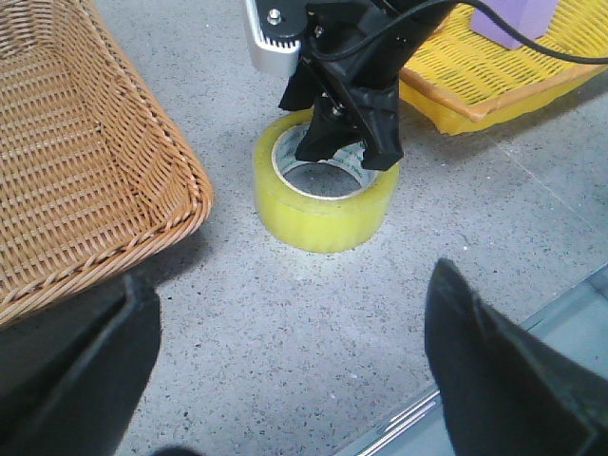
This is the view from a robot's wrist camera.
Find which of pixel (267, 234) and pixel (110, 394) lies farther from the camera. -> Pixel (267, 234).
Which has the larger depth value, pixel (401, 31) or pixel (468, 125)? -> Pixel (468, 125).
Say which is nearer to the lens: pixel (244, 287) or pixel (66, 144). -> Pixel (244, 287).
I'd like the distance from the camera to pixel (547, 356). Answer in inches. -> About 3.1 inches.
